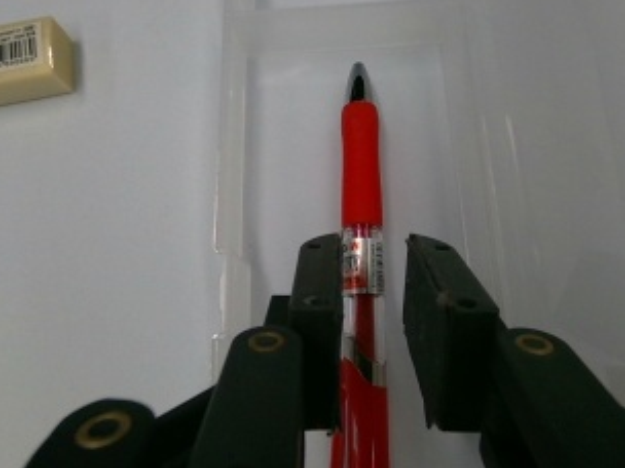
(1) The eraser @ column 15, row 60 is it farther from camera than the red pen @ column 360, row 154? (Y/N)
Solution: Y
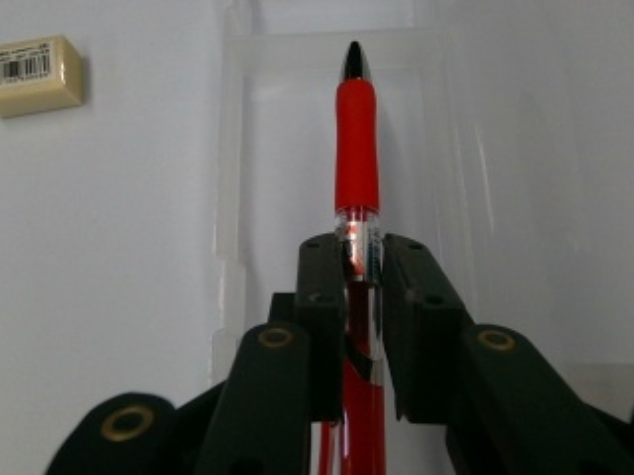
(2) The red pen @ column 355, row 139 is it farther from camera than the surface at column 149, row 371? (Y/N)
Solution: N
